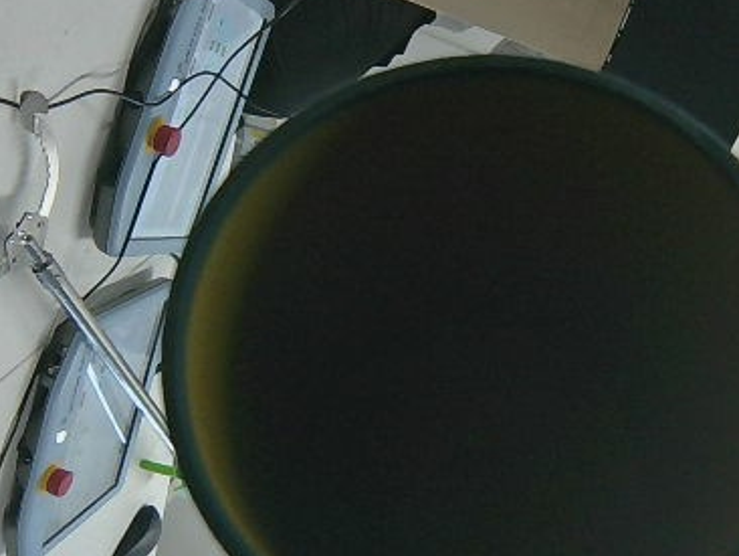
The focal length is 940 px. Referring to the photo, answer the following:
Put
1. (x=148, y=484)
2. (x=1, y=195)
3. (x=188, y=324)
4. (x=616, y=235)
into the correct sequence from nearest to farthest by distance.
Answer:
1. (x=188, y=324)
2. (x=616, y=235)
3. (x=1, y=195)
4. (x=148, y=484)

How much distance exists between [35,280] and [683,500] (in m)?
0.813

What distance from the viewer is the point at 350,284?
0.152 metres

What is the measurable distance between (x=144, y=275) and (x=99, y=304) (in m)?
0.100

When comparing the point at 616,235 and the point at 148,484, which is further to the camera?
the point at 148,484

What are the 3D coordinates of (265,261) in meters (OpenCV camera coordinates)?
(-0.014, -0.002, 0.133)

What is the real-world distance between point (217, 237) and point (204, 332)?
1.2 centimetres

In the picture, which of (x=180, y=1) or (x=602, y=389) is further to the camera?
(x=180, y=1)

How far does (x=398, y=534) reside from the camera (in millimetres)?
148

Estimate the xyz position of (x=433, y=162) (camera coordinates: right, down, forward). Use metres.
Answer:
(0.009, -0.017, 0.137)

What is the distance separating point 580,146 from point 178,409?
0.206 ft

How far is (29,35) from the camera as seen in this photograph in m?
0.713

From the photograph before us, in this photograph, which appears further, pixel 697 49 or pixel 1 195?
pixel 697 49

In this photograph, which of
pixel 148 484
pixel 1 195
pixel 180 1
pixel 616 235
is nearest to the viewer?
pixel 616 235

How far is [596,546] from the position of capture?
138mm

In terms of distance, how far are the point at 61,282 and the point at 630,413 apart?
75.5 cm

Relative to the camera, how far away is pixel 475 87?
12.4cm

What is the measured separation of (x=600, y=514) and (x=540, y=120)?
0.202ft

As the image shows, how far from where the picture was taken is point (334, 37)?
1186mm

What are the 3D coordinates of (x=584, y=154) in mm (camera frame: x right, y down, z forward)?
(29, -17, 128)

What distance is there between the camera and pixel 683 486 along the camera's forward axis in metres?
0.132

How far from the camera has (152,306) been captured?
1081 mm

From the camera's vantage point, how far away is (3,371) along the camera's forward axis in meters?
0.875
